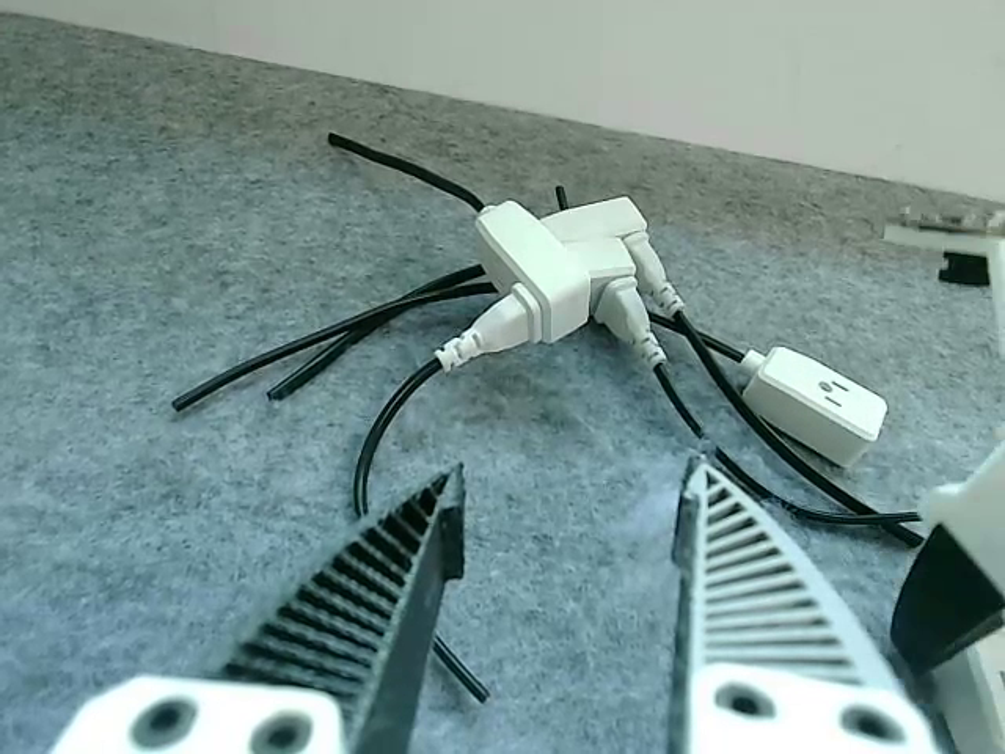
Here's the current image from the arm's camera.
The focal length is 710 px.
Wider than 70 millimeters? I mean the single outlet socket at (814, 402).
(a) No (b) Yes
Answer: (a)
Compute the depth of the single outlet socket at (814, 402) in camera coordinates.
(a) 83 millimeters (b) 263 millimeters (c) 148 millimeters
Answer: (b)
